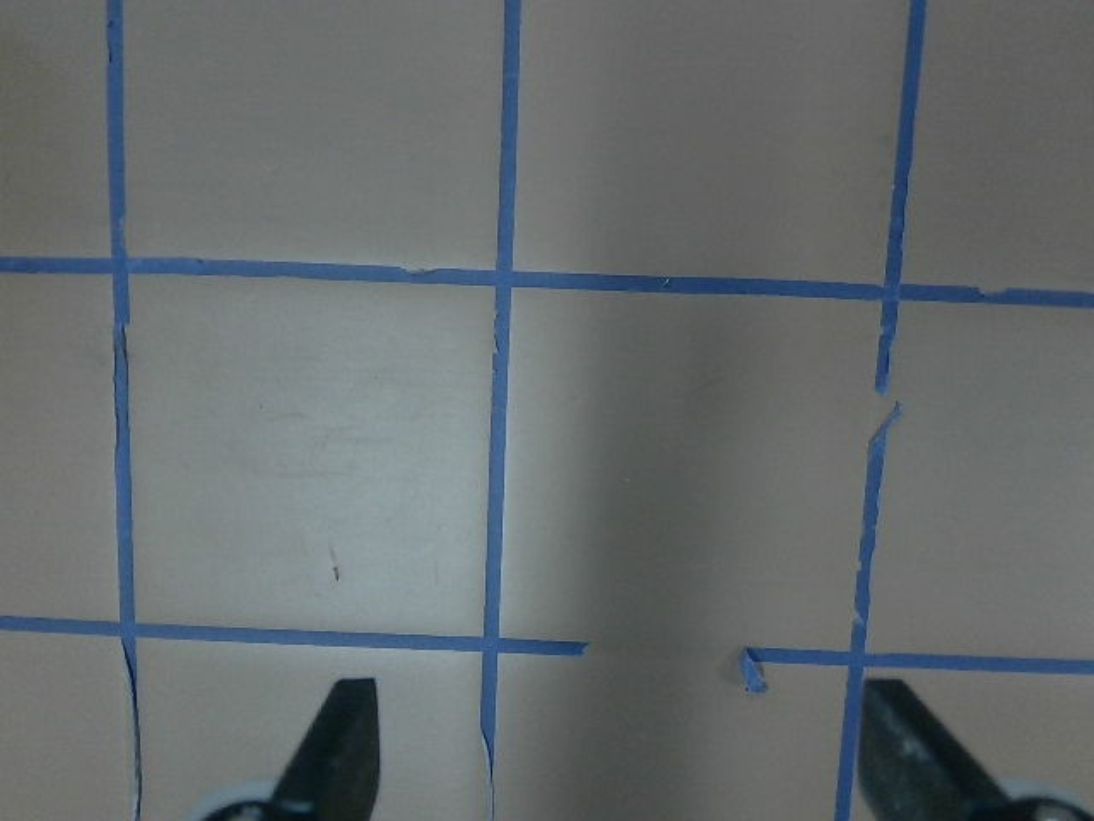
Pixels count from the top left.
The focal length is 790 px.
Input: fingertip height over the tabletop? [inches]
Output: The tips are 13.6 inches up.
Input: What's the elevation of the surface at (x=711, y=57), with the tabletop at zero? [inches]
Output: It's 0.0 inches up.
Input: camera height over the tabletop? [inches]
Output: The camera is at 19.6 inches.
